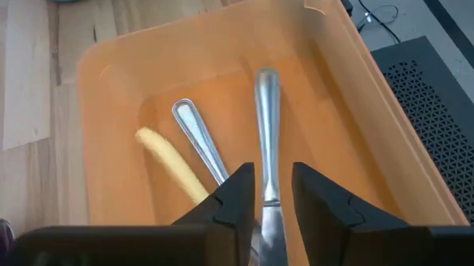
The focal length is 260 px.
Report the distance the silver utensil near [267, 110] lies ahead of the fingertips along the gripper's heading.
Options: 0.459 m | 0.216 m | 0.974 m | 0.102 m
0.102 m
